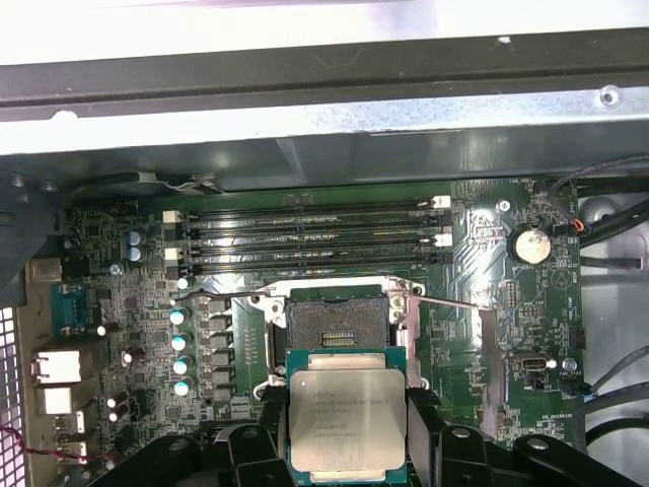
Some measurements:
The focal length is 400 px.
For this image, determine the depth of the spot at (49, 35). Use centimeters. 8.5cm
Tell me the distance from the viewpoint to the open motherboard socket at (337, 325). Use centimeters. 23.5cm
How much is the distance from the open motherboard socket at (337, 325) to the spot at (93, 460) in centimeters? 16.3cm
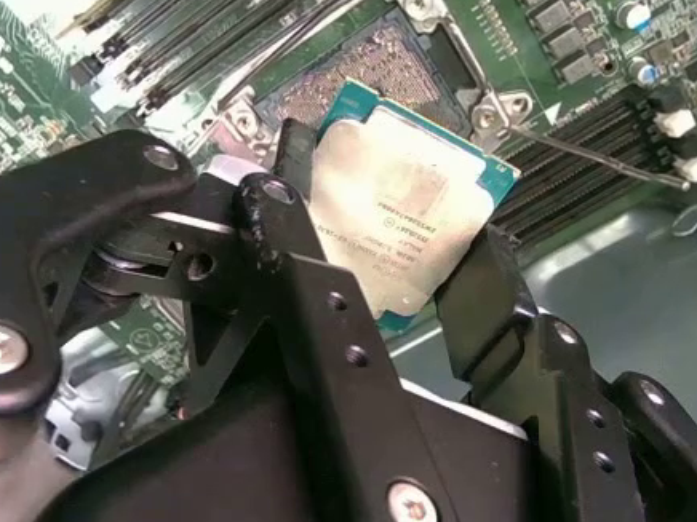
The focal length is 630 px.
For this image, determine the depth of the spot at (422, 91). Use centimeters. 21.9cm
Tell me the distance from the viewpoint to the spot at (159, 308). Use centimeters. 26.7cm
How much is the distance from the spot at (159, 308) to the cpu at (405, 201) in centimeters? 15.9cm
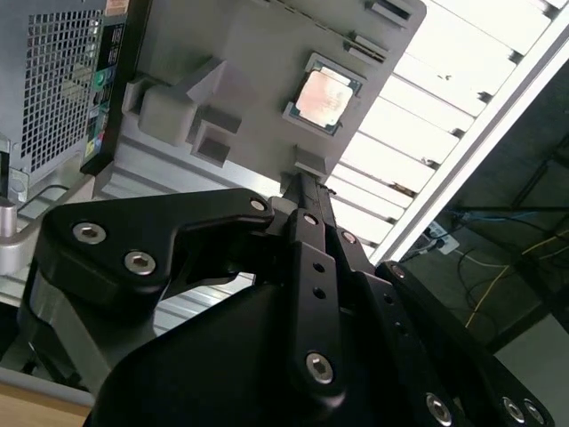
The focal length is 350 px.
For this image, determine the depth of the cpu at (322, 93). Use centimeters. 32.0cm
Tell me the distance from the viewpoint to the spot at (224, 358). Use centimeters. 6.4cm
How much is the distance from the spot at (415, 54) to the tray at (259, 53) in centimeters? 14.3cm
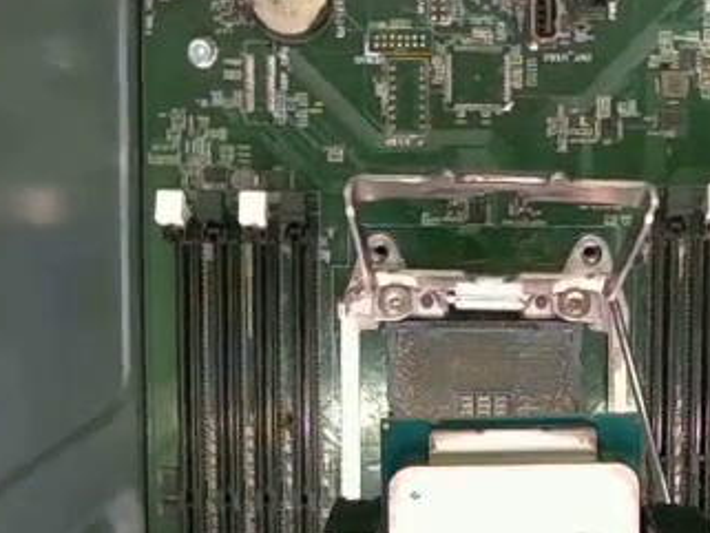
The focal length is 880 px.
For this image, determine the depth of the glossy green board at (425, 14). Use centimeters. 22.8cm
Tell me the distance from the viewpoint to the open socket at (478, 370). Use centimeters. 23.3cm
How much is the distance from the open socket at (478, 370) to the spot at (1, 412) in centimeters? 11.3cm
